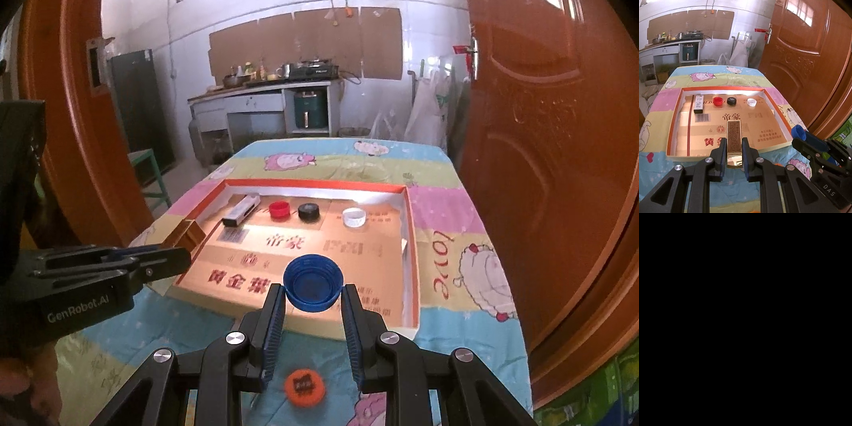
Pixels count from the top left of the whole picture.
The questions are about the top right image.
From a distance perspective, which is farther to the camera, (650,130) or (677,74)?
(677,74)

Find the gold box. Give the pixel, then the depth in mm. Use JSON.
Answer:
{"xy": [734, 139], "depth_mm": 112}

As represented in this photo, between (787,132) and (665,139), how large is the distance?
1.053ft

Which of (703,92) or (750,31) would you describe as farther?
(750,31)

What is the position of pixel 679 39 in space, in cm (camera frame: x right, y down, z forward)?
(-96.1, -106.8, 102.5)

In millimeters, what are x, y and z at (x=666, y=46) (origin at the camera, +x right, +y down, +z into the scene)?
(-1160, -966, 966)

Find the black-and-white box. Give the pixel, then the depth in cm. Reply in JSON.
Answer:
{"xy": [698, 104], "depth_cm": 25.9}

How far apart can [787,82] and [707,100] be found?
652 mm

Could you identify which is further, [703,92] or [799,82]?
[799,82]

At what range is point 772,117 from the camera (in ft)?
1.010

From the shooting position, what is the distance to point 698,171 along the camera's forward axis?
5.7cm

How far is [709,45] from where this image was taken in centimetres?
159.6

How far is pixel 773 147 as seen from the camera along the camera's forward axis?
205mm

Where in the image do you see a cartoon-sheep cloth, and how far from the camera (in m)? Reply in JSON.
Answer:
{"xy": [706, 77], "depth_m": 0.430}

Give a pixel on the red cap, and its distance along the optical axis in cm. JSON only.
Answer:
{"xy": [717, 101], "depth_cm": 30.5}

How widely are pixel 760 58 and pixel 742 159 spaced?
1.651 meters

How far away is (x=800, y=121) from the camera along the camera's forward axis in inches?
13.74

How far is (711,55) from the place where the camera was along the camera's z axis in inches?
68.75

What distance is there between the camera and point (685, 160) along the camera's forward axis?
14.4cm

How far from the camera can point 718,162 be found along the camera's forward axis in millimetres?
74

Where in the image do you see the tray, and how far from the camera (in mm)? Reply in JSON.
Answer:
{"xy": [698, 131], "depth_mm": 213}

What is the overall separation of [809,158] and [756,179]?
8.7cm
